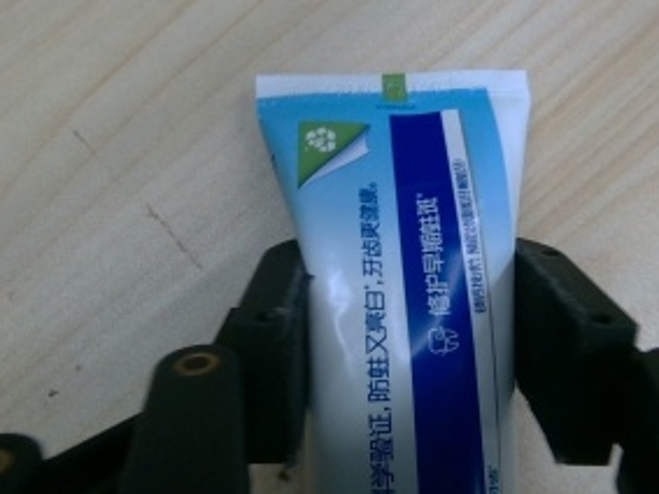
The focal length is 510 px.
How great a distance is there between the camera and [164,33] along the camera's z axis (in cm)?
12.5

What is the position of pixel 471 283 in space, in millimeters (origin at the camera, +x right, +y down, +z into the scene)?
(23, 6, 80)

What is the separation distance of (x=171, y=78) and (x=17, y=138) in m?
0.039

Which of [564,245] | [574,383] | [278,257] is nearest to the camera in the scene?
[574,383]

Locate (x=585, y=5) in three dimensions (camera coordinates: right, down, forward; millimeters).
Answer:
(62, -59, 118)

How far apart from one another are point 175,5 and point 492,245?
0.097m

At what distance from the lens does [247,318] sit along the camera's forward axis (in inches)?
2.84

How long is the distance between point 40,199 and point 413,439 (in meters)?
0.099

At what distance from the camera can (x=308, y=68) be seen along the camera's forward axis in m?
0.121

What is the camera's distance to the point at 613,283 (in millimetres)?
108

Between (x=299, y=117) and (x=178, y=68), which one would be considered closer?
(x=299, y=117)

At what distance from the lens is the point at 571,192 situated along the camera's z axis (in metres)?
0.112

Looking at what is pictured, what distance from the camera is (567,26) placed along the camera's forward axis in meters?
0.117

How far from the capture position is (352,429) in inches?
3.06

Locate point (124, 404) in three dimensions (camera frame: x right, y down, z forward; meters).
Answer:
(-0.044, 0.034, 0.113)

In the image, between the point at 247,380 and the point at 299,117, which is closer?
the point at 247,380

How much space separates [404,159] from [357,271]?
0.029m

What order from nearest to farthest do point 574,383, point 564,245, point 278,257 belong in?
point 574,383, point 278,257, point 564,245

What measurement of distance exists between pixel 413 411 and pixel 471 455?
1.3cm

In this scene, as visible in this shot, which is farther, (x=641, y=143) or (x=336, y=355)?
(x=641, y=143)

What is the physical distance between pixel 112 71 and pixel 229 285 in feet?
0.195

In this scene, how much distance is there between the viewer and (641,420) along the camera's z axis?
6.0 cm

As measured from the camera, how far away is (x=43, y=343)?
0.382 feet
